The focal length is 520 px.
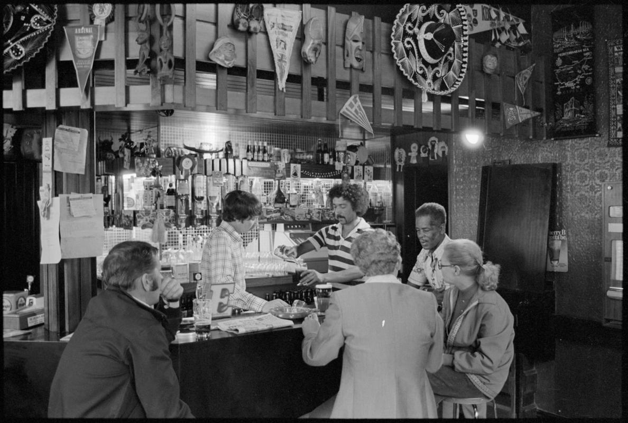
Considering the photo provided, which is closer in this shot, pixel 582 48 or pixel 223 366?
pixel 223 366

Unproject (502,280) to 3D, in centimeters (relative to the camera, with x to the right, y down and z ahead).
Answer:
(190, 69, 523)

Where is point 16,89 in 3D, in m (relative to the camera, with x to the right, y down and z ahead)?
(-1.90, -0.78, 3.32)

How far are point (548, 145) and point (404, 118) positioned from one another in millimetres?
1901

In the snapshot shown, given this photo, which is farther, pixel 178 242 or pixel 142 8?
pixel 178 242

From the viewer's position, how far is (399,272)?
23.7 ft

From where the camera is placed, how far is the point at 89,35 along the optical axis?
10.8 feet

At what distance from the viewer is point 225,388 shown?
296 centimetres

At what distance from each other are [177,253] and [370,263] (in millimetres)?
3749

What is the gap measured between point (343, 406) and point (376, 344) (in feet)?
1.27

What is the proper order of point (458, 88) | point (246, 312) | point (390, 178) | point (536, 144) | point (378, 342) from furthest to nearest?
1. point (390, 178)
2. point (536, 144)
3. point (458, 88)
4. point (246, 312)
5. point (378, 342)

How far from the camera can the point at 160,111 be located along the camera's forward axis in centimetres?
495

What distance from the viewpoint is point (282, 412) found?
3186mm

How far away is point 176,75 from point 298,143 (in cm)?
333

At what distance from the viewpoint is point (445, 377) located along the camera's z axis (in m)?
2.89

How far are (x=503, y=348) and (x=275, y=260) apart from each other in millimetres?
3875

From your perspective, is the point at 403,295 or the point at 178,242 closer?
the point at 403,295

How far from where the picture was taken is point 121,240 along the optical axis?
21.0 feet

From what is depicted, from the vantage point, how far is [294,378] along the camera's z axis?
324cm

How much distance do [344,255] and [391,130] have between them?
2.93 meters

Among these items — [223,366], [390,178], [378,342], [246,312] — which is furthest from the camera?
[390,178]

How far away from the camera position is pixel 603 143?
488 cm

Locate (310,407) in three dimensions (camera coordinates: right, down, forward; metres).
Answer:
(-0.02, 1.25, 3.33)
